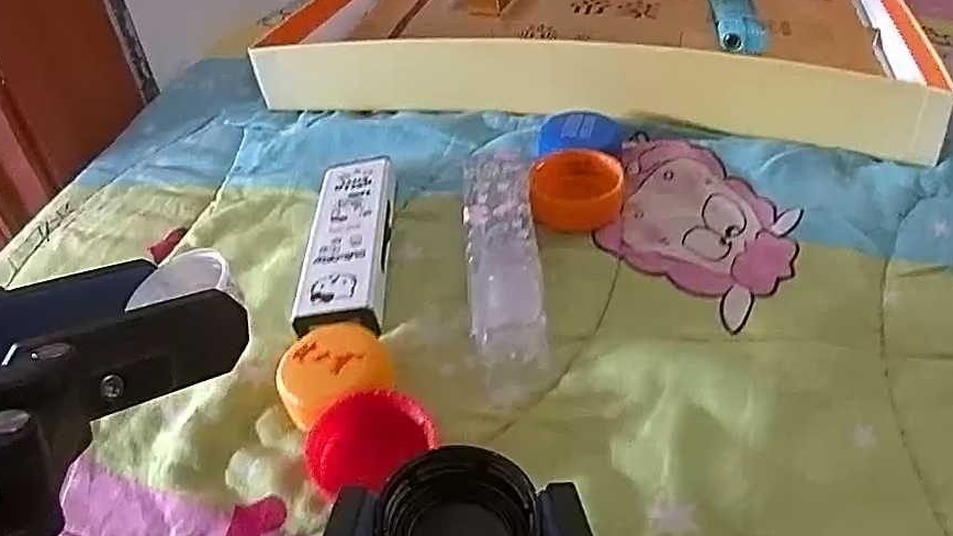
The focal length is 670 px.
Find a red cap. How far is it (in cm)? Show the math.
Position in the image: (367, 432)
Edges: (312, 482), (414, 401)
Apparent span = sqrt((414 - 312)**2 + (482 - 401)**2) = 130 px
Physical span ~ 3.1 cm
Distance from the camera = focal length * physical span / apparent span = 670 * 3.1 / 130 = 16.0 cm
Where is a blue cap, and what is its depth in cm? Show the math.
Position in the image: (568, 129)
Edges: (539, 133), (623, 134)
Apparent span = sqrt((623 - 539)**2 + (134 - 133)**2) = 84 px
Physical span ~ 3.0 cm
Distance from the camera = focal length * physical span / apparent span = 670 * 3.0 / 84 = 23.9 cm
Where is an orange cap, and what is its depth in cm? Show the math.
Position in the image: (336, 361)
Edges: (278, 395), (380, 343)
Apparent span = sqrt((380 - 278)**2 + (395 - 343)**2) = 114 px
Physical span ~ 3.0 cm
Distance from the camera = focal length * physical span / apparent span = 670 * 3.0 / 114 = 17.6 cm
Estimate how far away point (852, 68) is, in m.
0.263
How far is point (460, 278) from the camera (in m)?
0.202
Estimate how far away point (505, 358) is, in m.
0.171
